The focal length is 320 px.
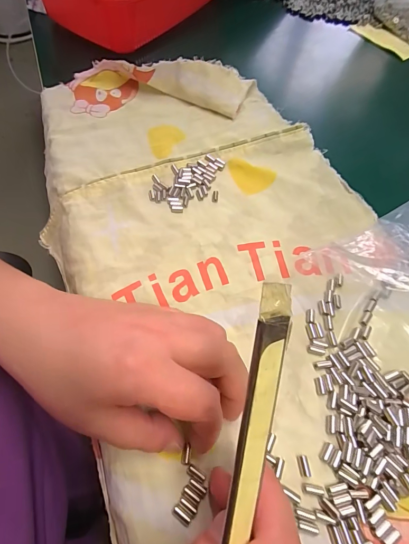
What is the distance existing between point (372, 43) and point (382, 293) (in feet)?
1.328

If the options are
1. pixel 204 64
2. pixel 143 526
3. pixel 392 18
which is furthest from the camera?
pixel 392 18

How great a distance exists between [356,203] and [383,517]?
223 mm

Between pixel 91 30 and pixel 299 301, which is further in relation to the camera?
pixel 91 30

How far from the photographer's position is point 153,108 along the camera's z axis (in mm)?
342

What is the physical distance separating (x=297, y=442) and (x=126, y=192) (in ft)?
0.733

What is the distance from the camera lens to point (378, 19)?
0.458 meters

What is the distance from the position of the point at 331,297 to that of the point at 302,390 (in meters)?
0.071

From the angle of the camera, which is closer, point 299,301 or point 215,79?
point 299,301

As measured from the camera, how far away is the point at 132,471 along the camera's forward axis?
18.5 cm

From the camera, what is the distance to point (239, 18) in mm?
495

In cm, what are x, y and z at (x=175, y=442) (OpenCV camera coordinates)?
(-1.8, 9.4, 18.2)

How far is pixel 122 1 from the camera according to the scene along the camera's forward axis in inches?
12.71

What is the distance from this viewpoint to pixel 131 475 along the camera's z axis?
184 mm

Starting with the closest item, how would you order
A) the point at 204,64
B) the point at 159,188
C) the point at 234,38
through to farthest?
the point at 159,188 < the point at 204,64 < the point at 234,38

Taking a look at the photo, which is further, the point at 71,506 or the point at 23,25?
the point at 23,25

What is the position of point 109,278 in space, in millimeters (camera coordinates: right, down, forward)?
(-75, 5, 238)

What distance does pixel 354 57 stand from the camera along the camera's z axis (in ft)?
1.631

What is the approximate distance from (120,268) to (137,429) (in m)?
0.117

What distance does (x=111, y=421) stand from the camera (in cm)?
16.4

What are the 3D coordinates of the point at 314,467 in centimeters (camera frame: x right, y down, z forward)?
(5.9, 11.1, 20.0)

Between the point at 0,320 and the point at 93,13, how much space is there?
0.374 metres

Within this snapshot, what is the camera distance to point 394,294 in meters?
0.260
